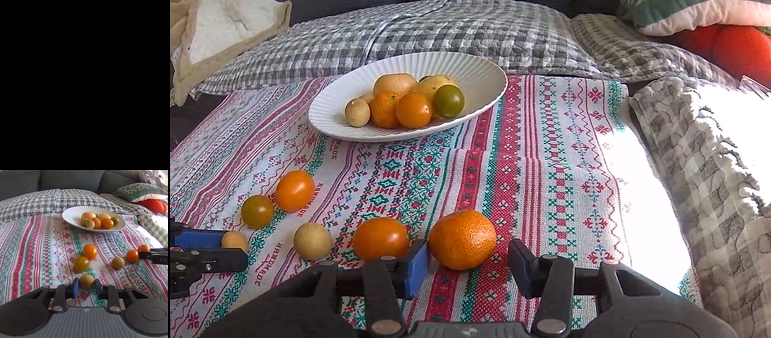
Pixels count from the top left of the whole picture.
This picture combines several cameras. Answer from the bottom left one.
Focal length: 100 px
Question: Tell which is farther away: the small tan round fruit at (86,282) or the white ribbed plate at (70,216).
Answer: white ribbed plate

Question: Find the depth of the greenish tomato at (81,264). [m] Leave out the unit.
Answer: 0.175

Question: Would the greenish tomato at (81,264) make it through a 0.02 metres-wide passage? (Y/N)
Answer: N

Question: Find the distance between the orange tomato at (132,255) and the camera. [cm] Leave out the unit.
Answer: 20.9

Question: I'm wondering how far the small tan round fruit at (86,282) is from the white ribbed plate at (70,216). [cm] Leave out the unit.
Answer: 24.0

